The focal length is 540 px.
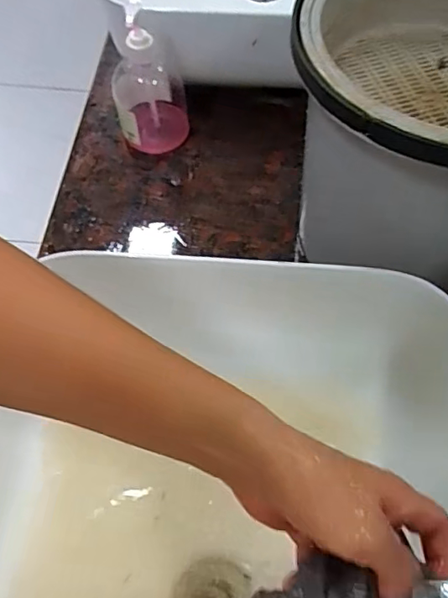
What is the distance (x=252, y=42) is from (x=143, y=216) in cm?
24.5

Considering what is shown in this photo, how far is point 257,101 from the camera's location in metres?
0.766

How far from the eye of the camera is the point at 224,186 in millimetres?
675

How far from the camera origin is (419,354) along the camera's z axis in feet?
1.440

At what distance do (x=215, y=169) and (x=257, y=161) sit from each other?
5.7 cm

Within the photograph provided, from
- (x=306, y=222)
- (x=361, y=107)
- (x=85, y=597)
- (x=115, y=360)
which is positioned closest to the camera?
(x=115, y=360)

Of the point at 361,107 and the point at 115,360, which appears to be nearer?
the point at 115,360

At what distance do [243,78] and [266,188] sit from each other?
0.152 m

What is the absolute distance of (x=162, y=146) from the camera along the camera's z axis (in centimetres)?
70.1

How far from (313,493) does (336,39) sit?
41.5cm

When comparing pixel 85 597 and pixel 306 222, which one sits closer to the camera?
pixel 85 597

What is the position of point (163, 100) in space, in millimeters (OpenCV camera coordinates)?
(-77, -257, 717)

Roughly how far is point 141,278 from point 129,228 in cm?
20.8

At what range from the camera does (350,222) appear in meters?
0.566

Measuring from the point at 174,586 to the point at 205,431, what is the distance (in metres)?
0.215

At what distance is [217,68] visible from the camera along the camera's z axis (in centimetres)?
69.5

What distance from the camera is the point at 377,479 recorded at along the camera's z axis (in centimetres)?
28.1

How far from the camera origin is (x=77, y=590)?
41.9cm

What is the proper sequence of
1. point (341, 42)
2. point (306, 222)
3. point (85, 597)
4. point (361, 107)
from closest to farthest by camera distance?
point (361, 107) < point (85, 597) < point (341, 42) < point (306, 222)

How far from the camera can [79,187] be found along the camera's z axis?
67.9cm

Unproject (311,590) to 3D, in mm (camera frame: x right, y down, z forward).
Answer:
(45, 148, 266)

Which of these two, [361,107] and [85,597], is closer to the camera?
[361,107]

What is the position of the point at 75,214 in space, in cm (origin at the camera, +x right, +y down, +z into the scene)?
(-17.3, -9.8, 65.2)
